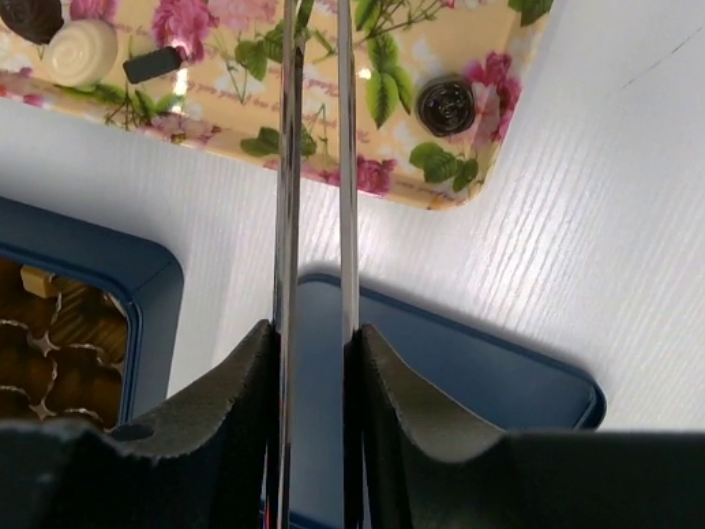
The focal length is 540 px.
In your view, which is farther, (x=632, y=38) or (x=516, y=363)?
(x=516, y=363)

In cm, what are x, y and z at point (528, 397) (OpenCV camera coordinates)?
(9.7, 7.4, 29.9)

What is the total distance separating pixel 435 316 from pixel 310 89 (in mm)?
132

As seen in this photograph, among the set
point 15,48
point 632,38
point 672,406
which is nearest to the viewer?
point 632,38

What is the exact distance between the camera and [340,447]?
32.6cm

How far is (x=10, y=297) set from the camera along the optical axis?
0.277 metres

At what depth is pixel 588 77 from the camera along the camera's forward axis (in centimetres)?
24.0

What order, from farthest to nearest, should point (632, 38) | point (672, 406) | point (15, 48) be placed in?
point (672, 406) → point (15, 48) → point (632, 38)

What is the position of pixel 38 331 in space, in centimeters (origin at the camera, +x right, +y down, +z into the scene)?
(-16.2, 3.5, 26.5)

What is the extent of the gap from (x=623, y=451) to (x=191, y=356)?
0.998 ft

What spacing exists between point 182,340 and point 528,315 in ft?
0.639

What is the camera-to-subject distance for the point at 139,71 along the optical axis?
24.8 cm

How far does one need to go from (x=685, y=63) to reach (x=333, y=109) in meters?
0.153

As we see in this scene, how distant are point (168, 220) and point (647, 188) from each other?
0.783ft

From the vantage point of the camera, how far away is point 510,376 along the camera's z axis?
0.295m

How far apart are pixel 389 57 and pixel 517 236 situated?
10.6cm

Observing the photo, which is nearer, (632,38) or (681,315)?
(632,38)

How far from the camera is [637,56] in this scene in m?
0.236

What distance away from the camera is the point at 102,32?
0.244 meters

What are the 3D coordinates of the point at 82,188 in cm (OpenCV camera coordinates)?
(-14.7, -4.1, 28.3)

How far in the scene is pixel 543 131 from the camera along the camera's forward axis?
0.820ft

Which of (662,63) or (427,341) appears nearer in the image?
(662,63)

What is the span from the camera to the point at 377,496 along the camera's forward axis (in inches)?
3.47
